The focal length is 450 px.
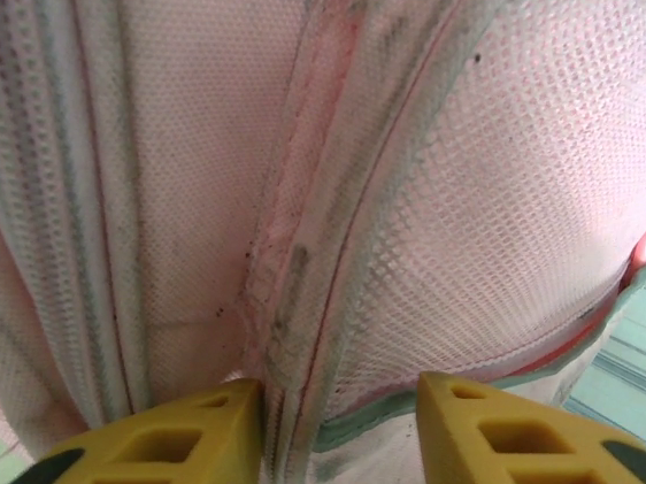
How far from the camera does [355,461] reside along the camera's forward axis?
11.0 cm

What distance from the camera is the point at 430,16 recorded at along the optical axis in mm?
65

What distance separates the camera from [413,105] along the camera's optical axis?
69mm

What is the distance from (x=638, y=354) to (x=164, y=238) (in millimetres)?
641

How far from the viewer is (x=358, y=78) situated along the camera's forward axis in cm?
7.2

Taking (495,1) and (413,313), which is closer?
(495,1)

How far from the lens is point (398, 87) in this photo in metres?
0.069

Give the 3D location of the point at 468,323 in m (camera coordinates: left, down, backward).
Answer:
(-0.032, 0.018, -0.099)

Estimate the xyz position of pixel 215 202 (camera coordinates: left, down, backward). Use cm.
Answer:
(2.1, -0.8, -8.6)

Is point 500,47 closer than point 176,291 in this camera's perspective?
Yes

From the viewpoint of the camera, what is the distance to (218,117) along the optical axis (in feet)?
0.257

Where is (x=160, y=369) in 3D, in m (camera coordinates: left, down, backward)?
(0.033, 0.026, -0.091)

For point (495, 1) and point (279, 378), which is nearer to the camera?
point (495, 1)

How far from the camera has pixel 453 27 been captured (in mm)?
64

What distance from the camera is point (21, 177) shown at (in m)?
0.067

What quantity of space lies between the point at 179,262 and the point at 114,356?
0.021 metres

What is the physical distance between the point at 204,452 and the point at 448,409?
1.55 inches

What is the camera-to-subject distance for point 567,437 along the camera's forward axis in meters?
0.065

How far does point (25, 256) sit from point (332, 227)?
0.051 metres
